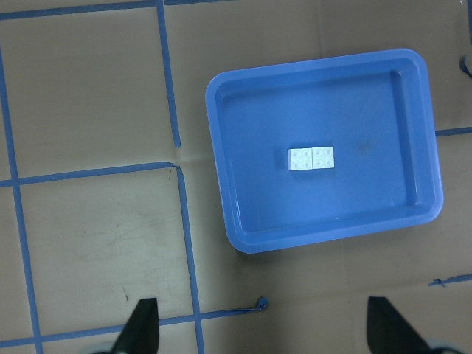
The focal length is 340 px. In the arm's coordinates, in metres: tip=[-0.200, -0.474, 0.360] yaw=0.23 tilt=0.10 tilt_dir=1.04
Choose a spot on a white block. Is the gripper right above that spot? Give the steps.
White block: at (300, 158)
Going straight down, the gripper lands at: (230, 210)
Gap right in the picture ≈ 0.106 m
Gap up in the picture ≈ 0.074 m
Picture right, in the arm's axes = (cos(yaw), sin(yaw)) = (cos(0.23), sin(0.23)) = (0.974, 0.228)
Picture up, in the arm's axes = (-sin(yaw), cos(yaw)) = (-0.228, 0.974)
Move = gap right · picture right + gap up · picture up = 0.106 · (0.974, 0.228) + 0.074 · (-0.228, 0.974) = (0.086, 0.096) m
Target = tip + move = (-0.200, -0.474) + (0.086, 0.096) = (-0.114, -0.378) m
Length of the move = √(0.086² + 0.096²) = 0.129 m
Lined up (within 0.02 m)? 0.129 ≥ 0.02, so no
